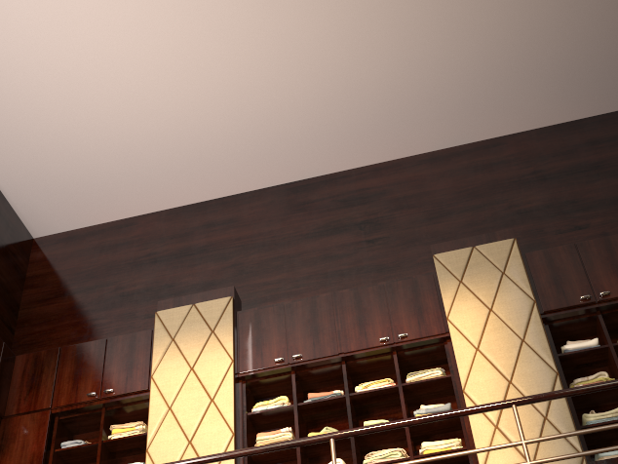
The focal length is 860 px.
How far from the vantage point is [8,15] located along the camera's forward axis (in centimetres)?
632

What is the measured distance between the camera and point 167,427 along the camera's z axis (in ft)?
18.7

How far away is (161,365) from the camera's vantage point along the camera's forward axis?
6082 millimetres

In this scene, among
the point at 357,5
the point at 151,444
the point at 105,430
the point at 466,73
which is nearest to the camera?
the point at 151,444

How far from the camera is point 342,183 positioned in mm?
7479

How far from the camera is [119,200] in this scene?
766cm

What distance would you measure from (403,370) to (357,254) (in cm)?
121

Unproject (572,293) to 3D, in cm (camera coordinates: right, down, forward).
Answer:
(177, 42, 575)

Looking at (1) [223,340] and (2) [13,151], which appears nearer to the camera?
(1) [223,340]

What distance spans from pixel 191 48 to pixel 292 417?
2864 mm

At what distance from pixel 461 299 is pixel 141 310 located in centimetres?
266

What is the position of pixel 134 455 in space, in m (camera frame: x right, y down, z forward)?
(-1.24, 1.58, 6.06)

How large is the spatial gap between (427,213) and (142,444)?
9.39ft

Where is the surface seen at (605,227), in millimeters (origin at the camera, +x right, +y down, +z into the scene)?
(2238, -33, 6483)

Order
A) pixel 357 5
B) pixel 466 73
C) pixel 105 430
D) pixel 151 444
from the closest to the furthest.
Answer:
pixel 151 444
pixel 105 430
pixel 357 5
pixel 466 73

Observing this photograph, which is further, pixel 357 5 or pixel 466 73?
pixel 466 73

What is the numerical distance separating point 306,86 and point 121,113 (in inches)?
59.0

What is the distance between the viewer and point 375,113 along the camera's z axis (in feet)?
23.5

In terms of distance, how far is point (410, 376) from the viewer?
5742 mm

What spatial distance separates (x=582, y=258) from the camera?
5931 mm

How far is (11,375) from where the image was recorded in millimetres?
6385

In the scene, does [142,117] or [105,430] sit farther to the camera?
[142,117]

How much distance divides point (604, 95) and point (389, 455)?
12.1 feet
